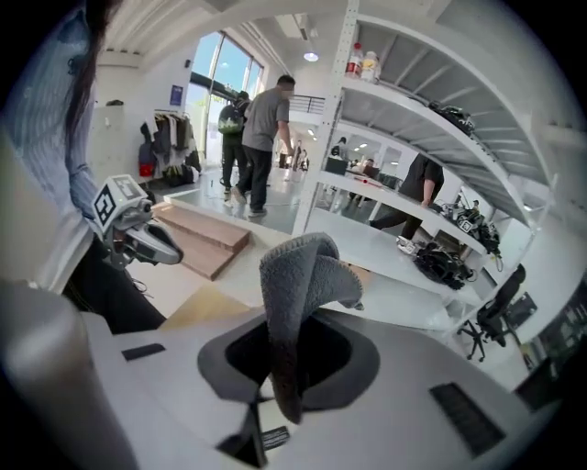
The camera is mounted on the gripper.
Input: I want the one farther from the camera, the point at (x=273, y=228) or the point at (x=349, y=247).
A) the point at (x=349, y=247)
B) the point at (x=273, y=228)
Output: B
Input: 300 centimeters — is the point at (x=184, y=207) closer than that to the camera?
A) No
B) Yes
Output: B
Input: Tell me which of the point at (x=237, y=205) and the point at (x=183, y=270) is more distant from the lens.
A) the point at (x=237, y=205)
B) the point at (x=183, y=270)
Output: A
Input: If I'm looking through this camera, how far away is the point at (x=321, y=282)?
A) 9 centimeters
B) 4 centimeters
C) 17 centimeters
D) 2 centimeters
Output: A
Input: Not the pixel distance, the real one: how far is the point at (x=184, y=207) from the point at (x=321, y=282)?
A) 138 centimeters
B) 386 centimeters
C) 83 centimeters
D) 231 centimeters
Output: D
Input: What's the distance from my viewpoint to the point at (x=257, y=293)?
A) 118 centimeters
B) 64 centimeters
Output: A
